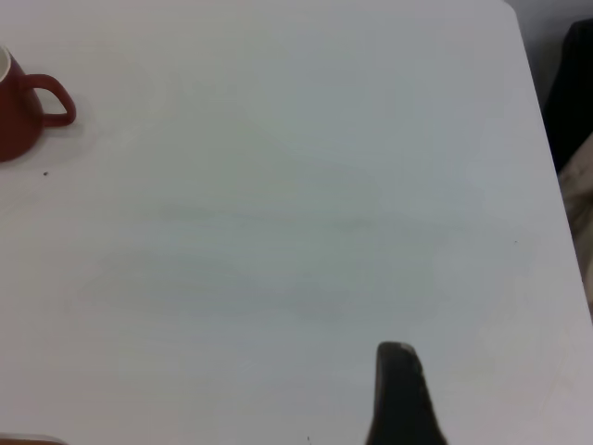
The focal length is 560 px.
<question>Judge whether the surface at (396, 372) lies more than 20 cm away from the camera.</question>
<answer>No.</answer>
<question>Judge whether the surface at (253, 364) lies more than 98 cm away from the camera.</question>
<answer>No.</answer>
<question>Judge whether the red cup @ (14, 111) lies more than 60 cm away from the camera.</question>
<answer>No.</answer>
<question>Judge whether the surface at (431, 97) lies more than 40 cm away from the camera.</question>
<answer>Yes.</answer>
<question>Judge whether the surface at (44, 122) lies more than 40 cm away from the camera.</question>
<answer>Yes.</answer>
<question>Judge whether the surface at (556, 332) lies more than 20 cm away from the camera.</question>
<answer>Yes.</answer>
